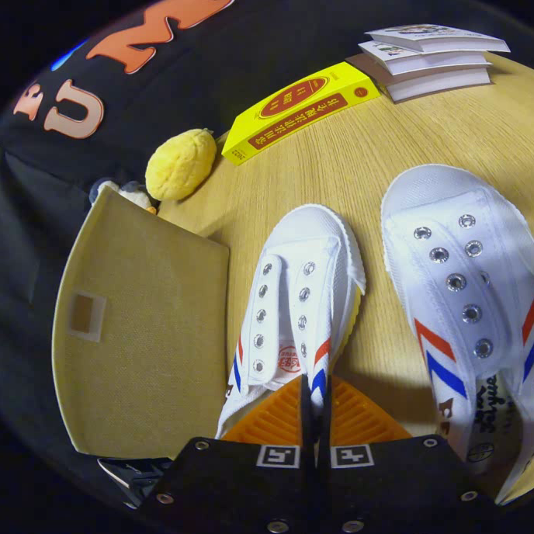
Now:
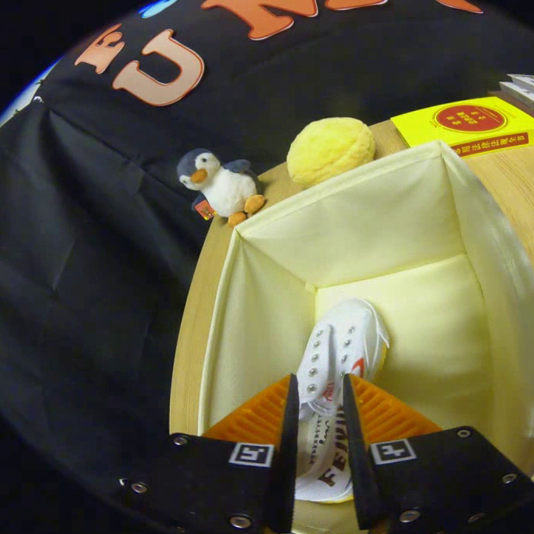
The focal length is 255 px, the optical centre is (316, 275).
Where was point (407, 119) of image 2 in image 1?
[243, 116]
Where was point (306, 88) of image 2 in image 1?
[183, 102]
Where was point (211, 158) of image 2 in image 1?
[107, 186]
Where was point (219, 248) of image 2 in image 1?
hidden
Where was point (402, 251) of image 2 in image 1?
hidden
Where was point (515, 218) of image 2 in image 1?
[278, 201]
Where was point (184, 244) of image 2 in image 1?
hidden
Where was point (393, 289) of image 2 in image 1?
hidden
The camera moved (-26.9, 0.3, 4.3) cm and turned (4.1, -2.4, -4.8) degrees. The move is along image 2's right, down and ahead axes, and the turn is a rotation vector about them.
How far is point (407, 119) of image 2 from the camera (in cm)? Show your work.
Same point in image 1: (243, 116)
Lens distortion: too large to triangulate
Depth ≈ 38.3 cm
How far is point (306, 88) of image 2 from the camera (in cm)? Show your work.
Same point in image 1: (183, 102)
Lens distortion: too large to triangulate
Depth ≈ 46.5 cm
